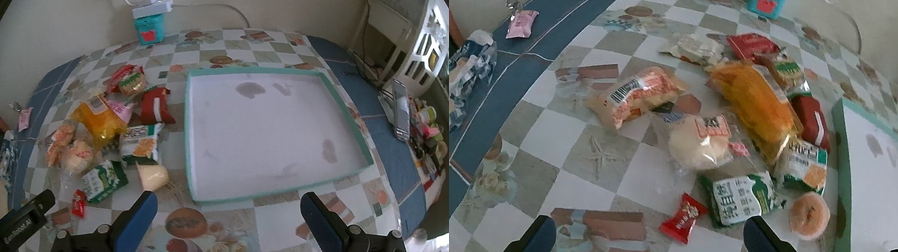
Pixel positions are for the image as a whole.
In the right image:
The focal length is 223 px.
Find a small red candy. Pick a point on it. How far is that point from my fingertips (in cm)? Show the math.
Where the fingertips would meet: pixel (647, 212), depth: about 13.1 cm
Small red candy: pixel (685, 218), depth: about 18.3 cm
Forward = object depth - fingertip depth = 18.3 - 13.1 = 5.2 cm
Right of the fingertips: about 3.1 cm
Down from the fingertips: about 2.0 cm
Total distance = sqrt(forward^2 + right^2 + down^2) = sqrt(5.2^2 + 3.1^2 + 2.0^2) = 6.4 cm
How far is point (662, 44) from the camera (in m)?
0.30
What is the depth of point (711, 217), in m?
0.19
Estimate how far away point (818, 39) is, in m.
0.34
